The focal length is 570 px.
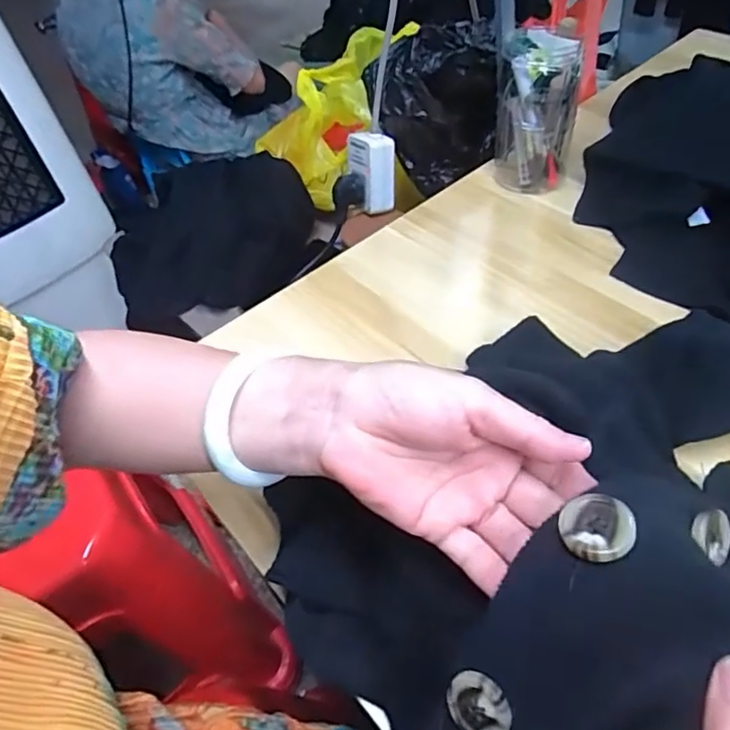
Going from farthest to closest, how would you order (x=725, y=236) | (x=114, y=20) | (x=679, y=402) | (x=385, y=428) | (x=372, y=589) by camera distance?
(x=114, y=20) > (x=725, y=236) > (x=679, y=402) > (x=372, y=589) > (x=385, y=428)

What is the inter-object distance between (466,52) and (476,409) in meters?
0.532

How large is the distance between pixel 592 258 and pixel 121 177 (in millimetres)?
1680

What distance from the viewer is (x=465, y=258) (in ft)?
1.857

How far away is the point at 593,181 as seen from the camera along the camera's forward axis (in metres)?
0.567

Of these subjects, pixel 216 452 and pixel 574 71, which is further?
pixel 574 71

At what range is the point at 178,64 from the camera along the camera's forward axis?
131.6 cm

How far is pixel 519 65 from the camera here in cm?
53.4

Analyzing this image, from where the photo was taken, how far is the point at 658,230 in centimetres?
53.3

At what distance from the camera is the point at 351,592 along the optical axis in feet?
1.041

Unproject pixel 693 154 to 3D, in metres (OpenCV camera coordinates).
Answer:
(0.314, -0.201, 0.506)

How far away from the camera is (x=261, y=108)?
1554 millimetres

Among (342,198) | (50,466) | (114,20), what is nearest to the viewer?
(50,466)

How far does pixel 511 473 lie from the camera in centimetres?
25.0

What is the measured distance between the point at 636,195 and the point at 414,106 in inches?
10.30

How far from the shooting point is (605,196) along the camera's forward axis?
561mm

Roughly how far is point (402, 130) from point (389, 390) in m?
0.505

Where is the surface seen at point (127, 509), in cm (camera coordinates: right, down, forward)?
(-27.7, 16.8, 70.3)

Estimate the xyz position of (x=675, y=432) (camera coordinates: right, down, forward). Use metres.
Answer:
(0.197, 0.043, 0.350)

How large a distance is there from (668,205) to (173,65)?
1218 millimetres

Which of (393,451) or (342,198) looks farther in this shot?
(342,198)

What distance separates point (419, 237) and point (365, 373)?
1.262 feet
